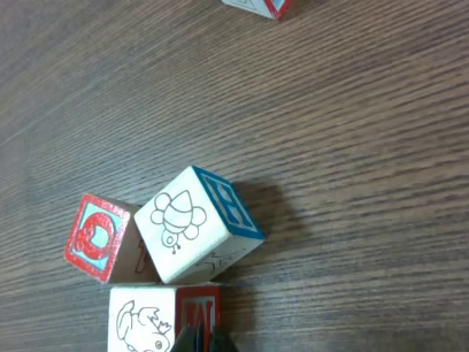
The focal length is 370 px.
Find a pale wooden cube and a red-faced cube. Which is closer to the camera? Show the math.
Pale wooden cube: at (199, 229), depth ~ 12.2 cm
Red-faced cube: at (105, 249), depth ~ 14.4 cm
Depths: 12.2 < 14.4
Answer: pale wooden cube
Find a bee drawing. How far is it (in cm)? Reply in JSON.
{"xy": [176, 214], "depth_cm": 12.8}
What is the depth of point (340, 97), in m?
0.135
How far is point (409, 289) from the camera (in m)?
0.114
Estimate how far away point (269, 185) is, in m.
0.145
